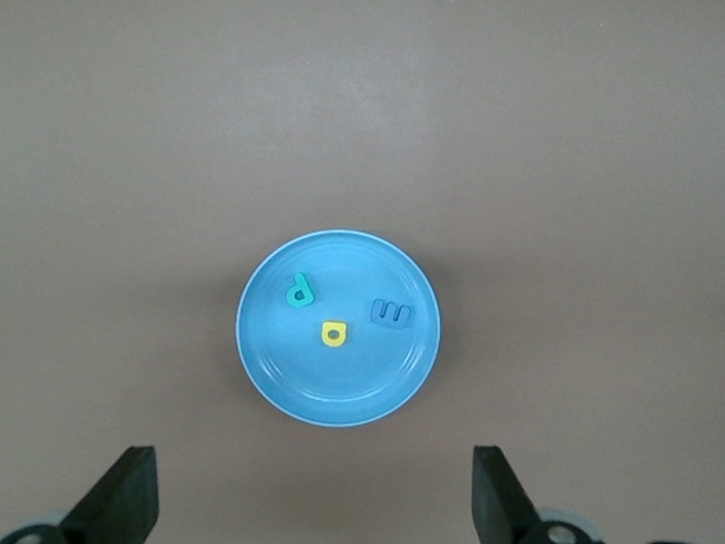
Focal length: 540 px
the depth at pixel (87, 325)? Answer in a sentence.
Pixel (87, 325) is at a depth of 0.534m.
Compute the depth of pixel (529, 220) in camera coordinates. Answer in a sentence.
The range from the camera to pixel (529, 220) is 0.537m.
At what distance from the camera does pixel (22, 146) appear? Answer in a sentence.
The distance between the lens and pixel (22, 146) is 0.500m.
How long would a straight line from pixel (11, 180) to pixel (486, 410) be? Answer in a sentence.
Pixel (11, 180) and pixel (486, 410) are 0.529m apart.
What depth would a depth sensor at the camera report for pixel (11, 180)? Answer in a sentence.
Looking through the camera, pixel (11, 180) is about 0.505m away.
Please determine how far apart pixel (529, 220) and pixel (325, 111) are. Answer in a sentence.
Pixel (325, 111) lies at a distance from pixel (529, 220) of about 0.228m.
